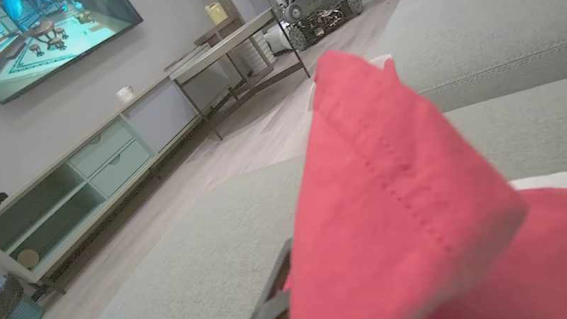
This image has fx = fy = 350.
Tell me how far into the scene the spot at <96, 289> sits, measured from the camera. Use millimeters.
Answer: 1555 mm.
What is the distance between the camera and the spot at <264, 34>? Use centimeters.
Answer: 366.0 cm from the camera.
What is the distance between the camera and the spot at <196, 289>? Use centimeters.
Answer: I'd say 33.4 cm.
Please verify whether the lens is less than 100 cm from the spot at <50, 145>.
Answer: No.
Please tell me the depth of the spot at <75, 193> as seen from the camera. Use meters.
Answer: Looks like 1.984 m.
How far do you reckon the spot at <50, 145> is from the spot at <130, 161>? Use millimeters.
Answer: The distance is about 457 mm.
